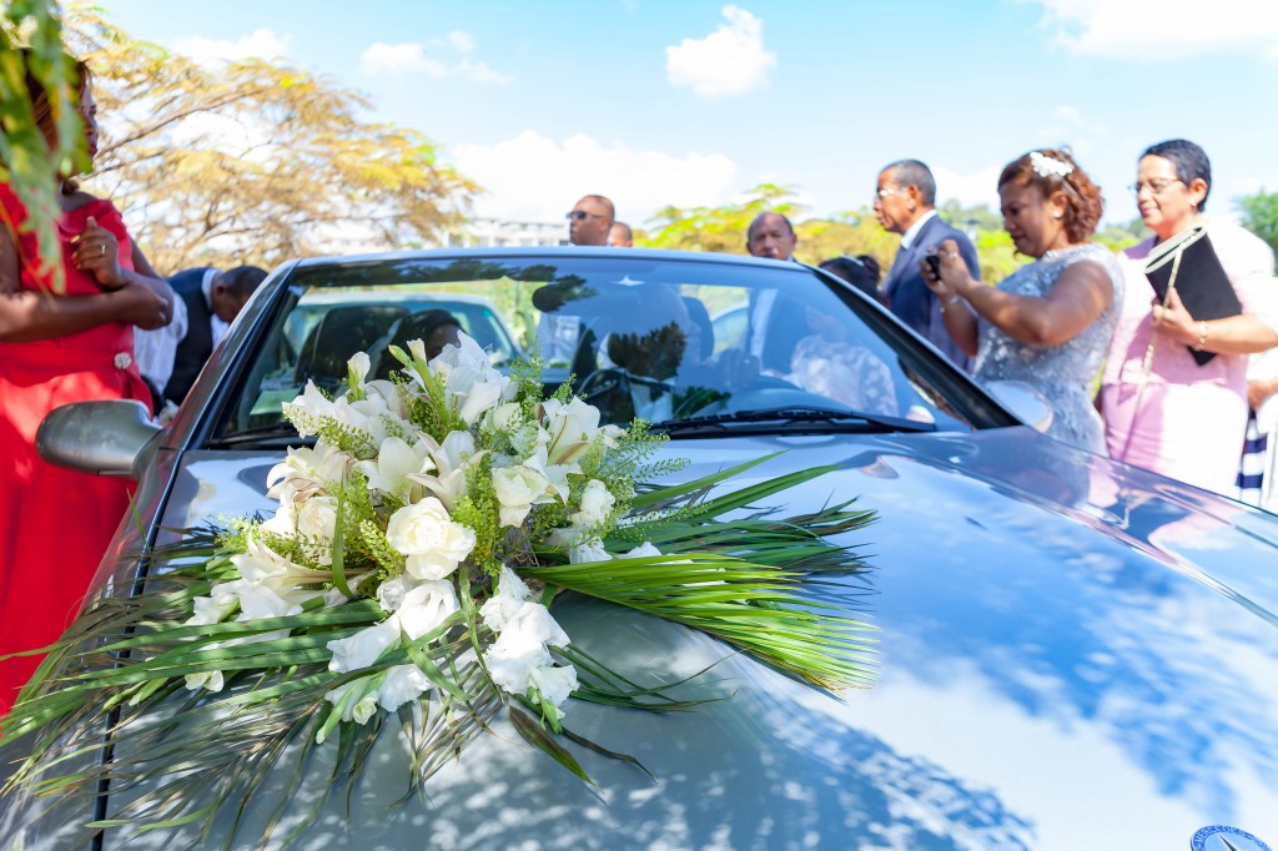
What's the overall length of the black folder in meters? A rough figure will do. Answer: The longest measurement of the black folder is around 0.3 metres.
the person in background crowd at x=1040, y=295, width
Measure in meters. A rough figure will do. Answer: The real width of the person in background crowd at x=1040, y=295 is roughly 0.4 metres.
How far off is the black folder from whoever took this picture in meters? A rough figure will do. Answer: The picture puts the black folder at a depth of 3.9 metres.
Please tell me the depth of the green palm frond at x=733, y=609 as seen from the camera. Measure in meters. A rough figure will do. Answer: The camera depth at the green palm frond at x=733, y=609 is 2.2 metres.
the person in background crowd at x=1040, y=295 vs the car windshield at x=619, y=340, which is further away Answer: Of the person in background crowd at x=1040, y=295 and the car windshield at x=619, y=340, the more remote from the camera is the person in background crowd.
